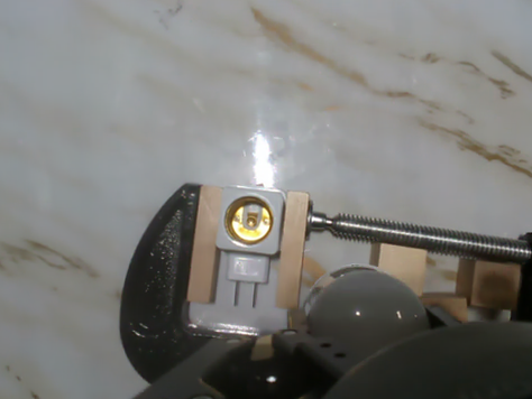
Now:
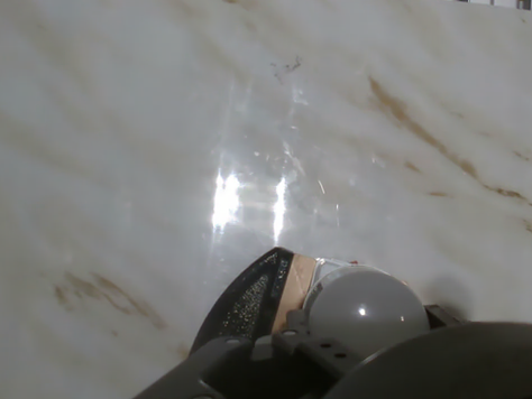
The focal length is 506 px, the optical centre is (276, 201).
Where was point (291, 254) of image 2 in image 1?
[198, 187]
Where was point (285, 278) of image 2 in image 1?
[196, 209]
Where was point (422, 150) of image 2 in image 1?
[312, 68]
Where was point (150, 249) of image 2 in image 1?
[72, 207]
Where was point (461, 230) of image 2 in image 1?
[360, 137]
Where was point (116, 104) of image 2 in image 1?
[14, 77]
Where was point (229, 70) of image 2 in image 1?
[115, 24]
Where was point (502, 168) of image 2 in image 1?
[390, 72]
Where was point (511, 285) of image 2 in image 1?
[413, 179]
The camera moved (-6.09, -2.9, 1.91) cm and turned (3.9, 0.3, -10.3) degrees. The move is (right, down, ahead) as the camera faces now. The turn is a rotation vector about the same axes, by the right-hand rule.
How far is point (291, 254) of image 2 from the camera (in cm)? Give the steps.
Match in image 1: (198, 187)
Lens distortion: small
With the camera's turn undone = (198, 187) rotated by (-3.9, -0.3, 10.3) degrees = (196, 207)
Parallax in x = 196 - 291 = -95 px
Pixels from centre = 196 - 276 = -80 px
Depth = (focal length * move right - pixels from centre * move ahead) / parallax = (506 * (-6.09) - (-80) * 1.91) / (-95) = (-3081.54 - (-152.8)) / (-95) = -2928.74 / (-95) = 30.8 cm
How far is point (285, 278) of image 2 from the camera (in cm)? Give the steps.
Match in image 1: (196, 209)
Lens distortion: small
With the camera's turn undone = (196, 209) rotated by (-3.9, -0.3, 10.3) degrees = (190, 229)
Parallax in x = 190 - 285 = -95 px
Pixels from centre = 190 - 276 = -86 px
Depth = (focal length * move right - pixels from centre * move ahead) / parallax = (506 * (-6.09) - (-86) * 1.91) / (-95) = (-3081.54 - (-164.26)) / (-95) = -2917.28 / (-95) = 30.7 cm
